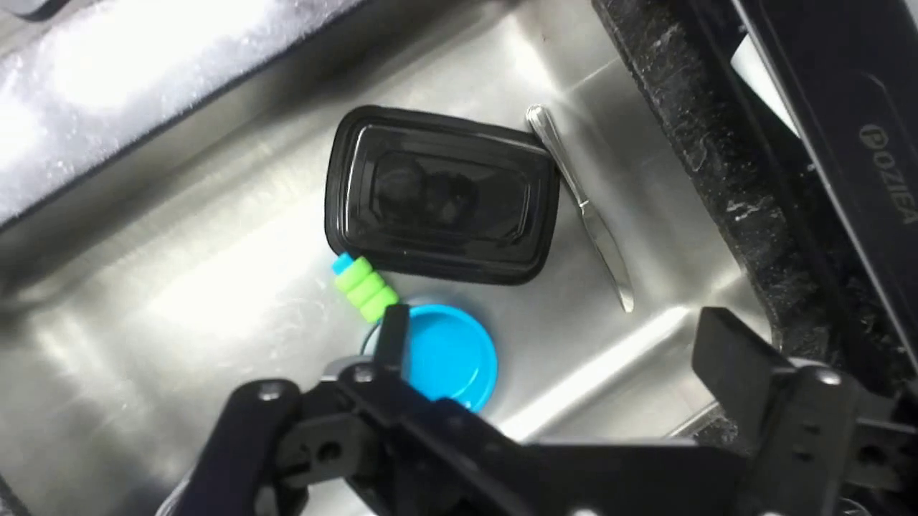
Operator: Can I get the width of the black container, in inches? Tell me briefly. If it isn't there, say "none".
Robot: roughly 5.7in
Operator: Estimate the camera's range to the blue bowl. (Unit: inches) Tell me briefly. If it isn't there, say "none".
Robot: 20.7in, roughly.
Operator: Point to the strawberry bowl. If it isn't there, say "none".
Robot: none
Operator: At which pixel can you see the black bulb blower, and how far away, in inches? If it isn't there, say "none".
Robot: none
Operator: Give the pixel coordinates of the knife. If it isn't there, say "none".
Robot: (582,208)
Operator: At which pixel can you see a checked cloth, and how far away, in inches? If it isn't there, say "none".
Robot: none
